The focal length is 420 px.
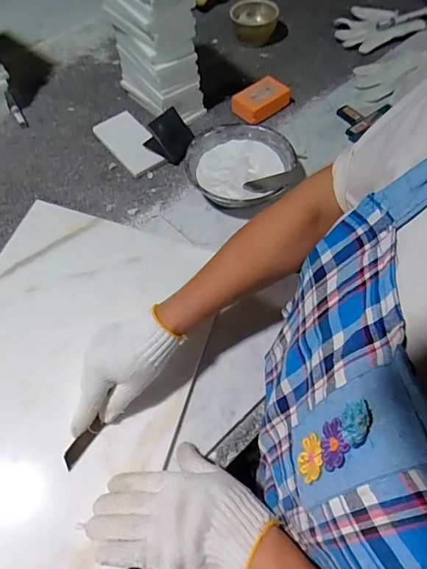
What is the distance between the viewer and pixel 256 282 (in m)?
0.446

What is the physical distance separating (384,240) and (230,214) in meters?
0.423

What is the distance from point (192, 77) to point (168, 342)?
51.2cm

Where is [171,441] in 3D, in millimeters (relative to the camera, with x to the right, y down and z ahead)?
(-46, 175, 465)

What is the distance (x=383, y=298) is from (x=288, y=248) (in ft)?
0.706

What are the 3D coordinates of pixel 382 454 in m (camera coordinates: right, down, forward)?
(0.077, 0.077, 0.190)

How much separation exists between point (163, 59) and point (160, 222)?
0.873ft

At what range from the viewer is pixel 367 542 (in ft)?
0.627

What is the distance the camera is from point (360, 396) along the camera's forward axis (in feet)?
0.700

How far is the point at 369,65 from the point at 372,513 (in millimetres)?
908

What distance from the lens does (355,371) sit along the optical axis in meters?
0.226

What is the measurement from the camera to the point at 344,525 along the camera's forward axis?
20.5cm

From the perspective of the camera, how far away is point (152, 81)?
27.85 inches

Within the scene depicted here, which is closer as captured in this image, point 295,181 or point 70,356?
point 70,356

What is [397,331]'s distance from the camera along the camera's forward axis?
209 mm

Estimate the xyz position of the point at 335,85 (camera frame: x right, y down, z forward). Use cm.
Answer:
(24.3, -39.7, 83.5)

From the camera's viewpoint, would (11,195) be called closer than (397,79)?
Yes

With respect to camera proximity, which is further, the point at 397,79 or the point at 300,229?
the point at 397,79

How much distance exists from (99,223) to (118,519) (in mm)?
384

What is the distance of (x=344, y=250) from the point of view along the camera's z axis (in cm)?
26.5

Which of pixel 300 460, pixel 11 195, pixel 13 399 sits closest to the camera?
pixel 300 460

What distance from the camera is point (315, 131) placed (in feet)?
2.446

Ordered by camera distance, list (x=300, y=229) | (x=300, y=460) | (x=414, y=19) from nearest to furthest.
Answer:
(x=300, y=460) → (x=300, y=229) → (x=414, y=19)
